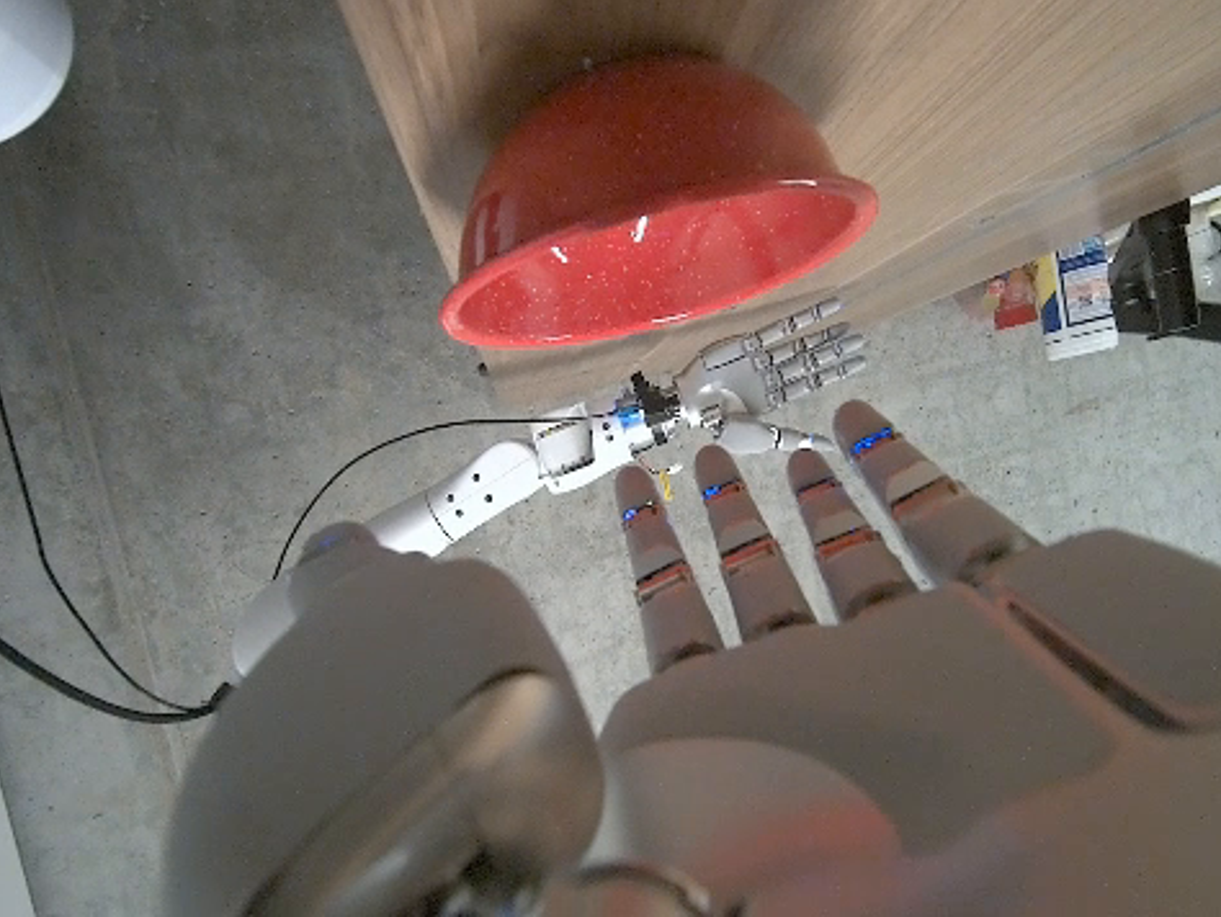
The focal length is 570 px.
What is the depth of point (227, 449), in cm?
96.7
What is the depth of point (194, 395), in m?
0.953
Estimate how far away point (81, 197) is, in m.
0.904
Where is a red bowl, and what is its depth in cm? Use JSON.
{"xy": [660, 209], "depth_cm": 14.3}
